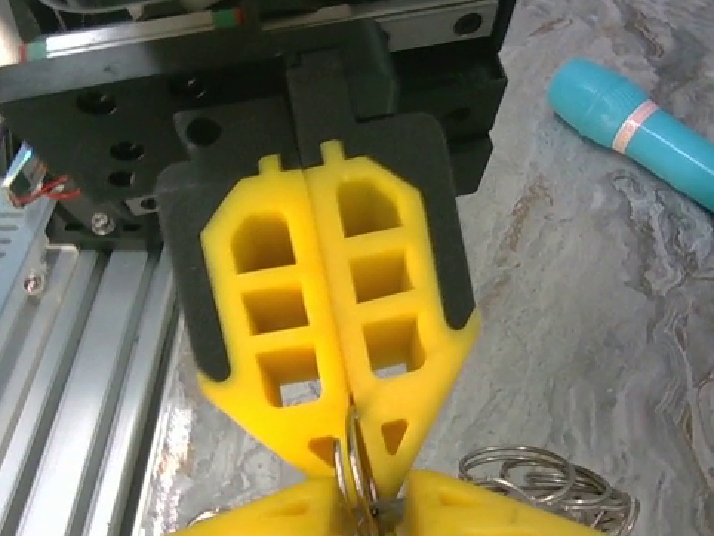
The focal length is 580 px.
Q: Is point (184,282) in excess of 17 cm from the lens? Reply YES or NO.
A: NO
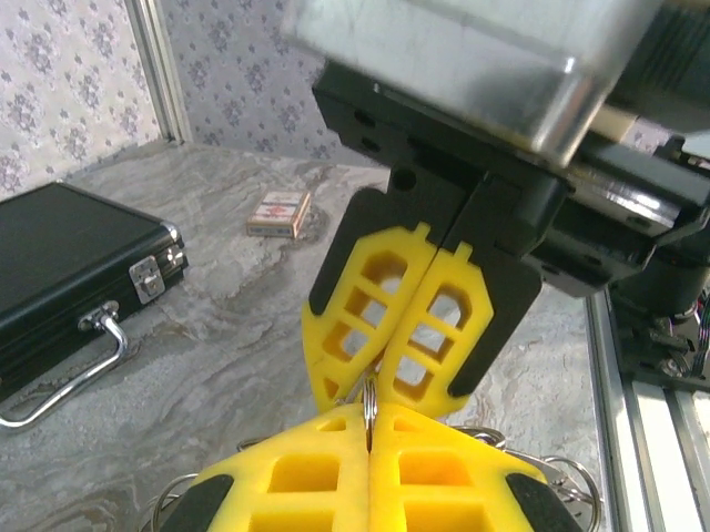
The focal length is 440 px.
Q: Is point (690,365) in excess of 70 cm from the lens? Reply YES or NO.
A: NO
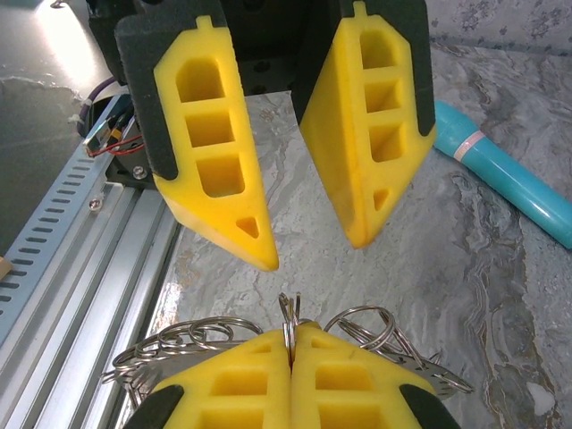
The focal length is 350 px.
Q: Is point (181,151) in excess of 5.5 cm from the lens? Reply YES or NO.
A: YES
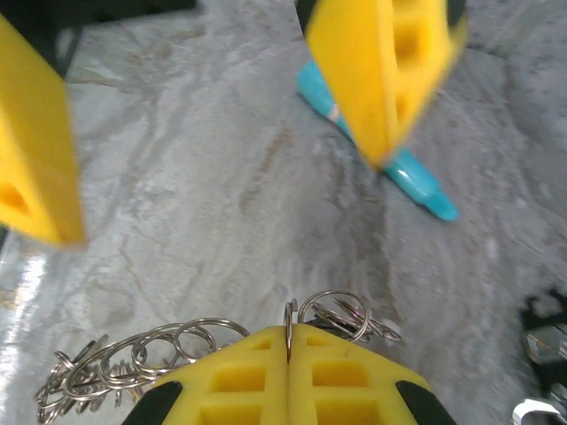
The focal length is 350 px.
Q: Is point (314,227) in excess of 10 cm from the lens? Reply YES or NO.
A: YES
